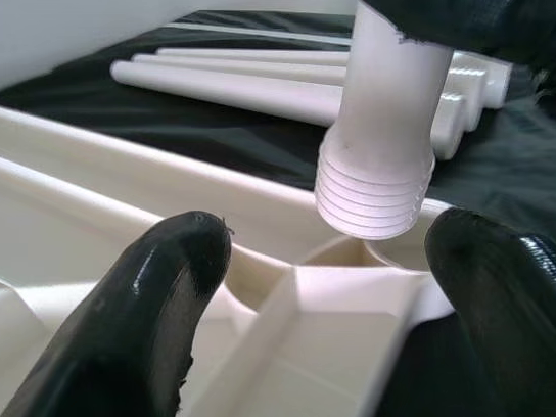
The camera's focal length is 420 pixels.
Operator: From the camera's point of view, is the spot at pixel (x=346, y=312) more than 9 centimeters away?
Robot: Yes.
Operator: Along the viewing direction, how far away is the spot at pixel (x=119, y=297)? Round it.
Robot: 6 centimeters.
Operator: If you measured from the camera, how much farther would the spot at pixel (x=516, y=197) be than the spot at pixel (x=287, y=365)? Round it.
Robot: 13 centimeters.
